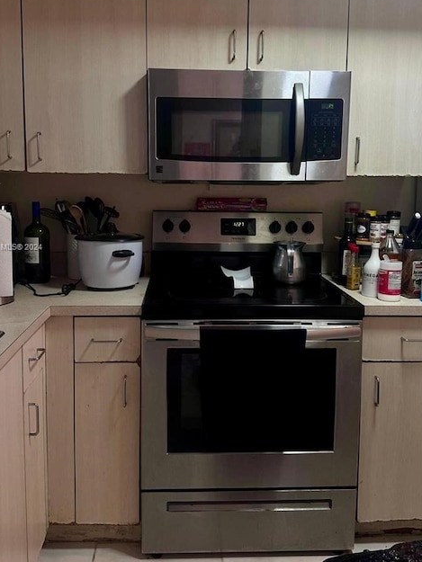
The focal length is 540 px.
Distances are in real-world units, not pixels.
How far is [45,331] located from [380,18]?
1734 mm

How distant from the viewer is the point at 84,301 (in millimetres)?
1917

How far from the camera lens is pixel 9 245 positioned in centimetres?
187

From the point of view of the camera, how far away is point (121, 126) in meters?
2.06

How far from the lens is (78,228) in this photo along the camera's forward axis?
7.36 ft

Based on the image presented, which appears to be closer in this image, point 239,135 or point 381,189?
point 239,135

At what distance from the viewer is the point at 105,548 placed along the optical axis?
206 centimetres

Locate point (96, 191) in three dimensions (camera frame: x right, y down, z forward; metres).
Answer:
(-0.51, -0.40, 2.38)

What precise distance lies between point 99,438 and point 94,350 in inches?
12.7

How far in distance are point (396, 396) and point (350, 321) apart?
1.15 ft

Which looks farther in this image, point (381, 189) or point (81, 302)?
point (381, 189)

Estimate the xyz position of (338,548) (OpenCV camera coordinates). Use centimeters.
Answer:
(47, 97, 202)

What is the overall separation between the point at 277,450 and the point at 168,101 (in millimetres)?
1339

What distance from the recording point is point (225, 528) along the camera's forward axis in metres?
1.98

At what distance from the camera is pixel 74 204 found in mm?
2334

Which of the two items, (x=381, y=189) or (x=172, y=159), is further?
(x=381, y=189)

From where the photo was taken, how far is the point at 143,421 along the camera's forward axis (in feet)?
6.32

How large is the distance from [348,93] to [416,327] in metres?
0.91

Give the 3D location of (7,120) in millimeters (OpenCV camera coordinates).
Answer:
(-780, -619, 2031)

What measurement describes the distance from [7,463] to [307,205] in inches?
63.2

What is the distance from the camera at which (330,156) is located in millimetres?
2042
